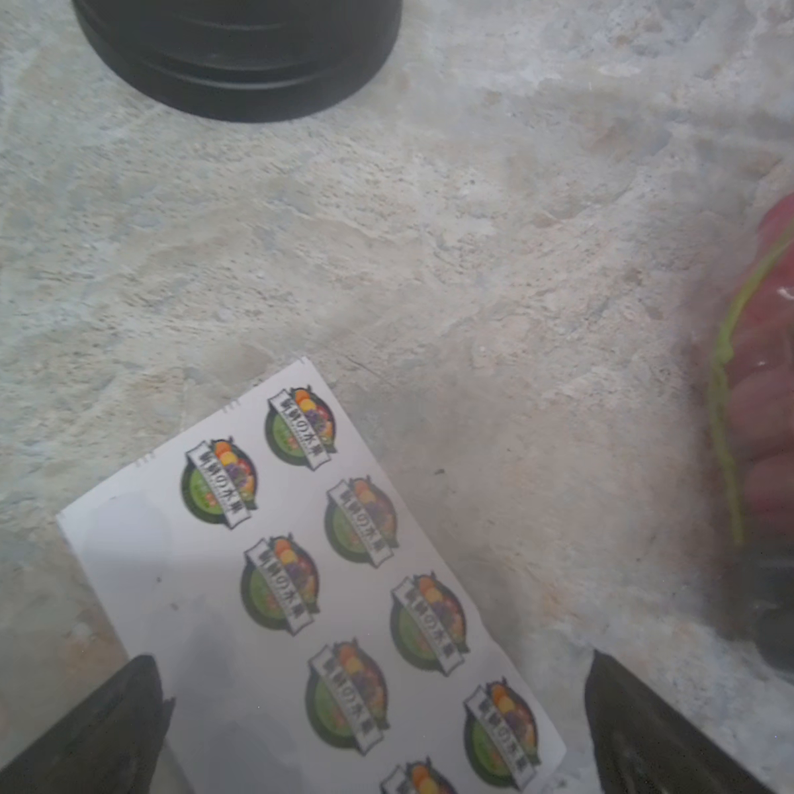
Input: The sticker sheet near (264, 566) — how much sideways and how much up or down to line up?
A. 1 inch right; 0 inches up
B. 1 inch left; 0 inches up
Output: B. 1 inch left; 0 inches up
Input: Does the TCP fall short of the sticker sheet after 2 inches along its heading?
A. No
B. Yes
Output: A. No
